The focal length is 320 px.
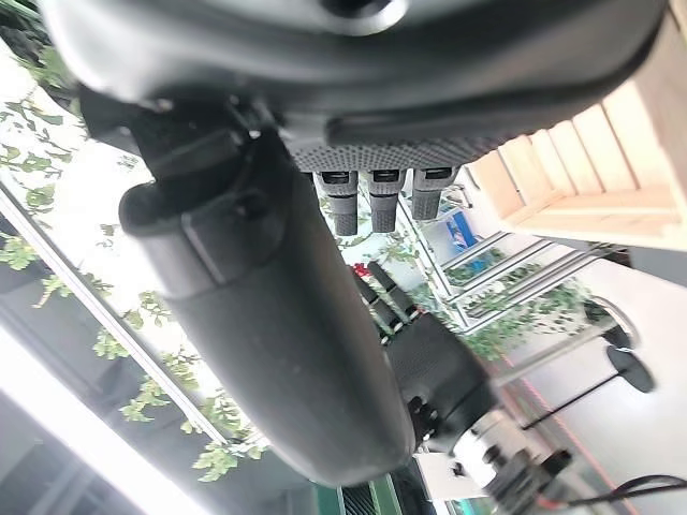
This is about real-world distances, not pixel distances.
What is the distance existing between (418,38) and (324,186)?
0.300 ft

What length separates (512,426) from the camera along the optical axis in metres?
0.289

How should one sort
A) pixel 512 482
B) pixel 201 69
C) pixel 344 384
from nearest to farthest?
pixel 201 69 → pixel 344 384 → pixel 512 482

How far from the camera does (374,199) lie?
177 mm

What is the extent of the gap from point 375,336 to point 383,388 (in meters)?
0.015

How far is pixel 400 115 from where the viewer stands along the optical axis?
0.204 feet

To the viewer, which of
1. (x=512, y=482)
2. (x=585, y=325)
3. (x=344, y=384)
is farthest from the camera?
(x=585, y=325)

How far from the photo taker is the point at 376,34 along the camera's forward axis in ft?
0.156

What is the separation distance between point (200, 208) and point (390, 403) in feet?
0.240

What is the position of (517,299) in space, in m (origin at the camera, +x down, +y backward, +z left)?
(0.125, -1.300, -0.703)

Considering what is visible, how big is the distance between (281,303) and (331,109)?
0.124ft

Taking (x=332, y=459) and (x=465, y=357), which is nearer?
(x=332, y=459)

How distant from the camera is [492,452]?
0.918 feet

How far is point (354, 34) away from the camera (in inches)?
1.84

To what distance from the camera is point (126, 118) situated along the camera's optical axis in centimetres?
5.9

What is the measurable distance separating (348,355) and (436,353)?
263 millimetres

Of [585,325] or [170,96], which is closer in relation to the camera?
[170,96]

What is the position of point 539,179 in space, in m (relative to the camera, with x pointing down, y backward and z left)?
(-0.180, -0.652, -0.396)

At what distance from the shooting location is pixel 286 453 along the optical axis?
8.1 centimetres

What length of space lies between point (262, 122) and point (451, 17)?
0.115 ft

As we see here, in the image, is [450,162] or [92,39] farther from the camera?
[450,162]

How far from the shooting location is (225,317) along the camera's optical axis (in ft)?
0.208

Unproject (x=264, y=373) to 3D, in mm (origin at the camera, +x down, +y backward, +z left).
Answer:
(23, -69, 17)
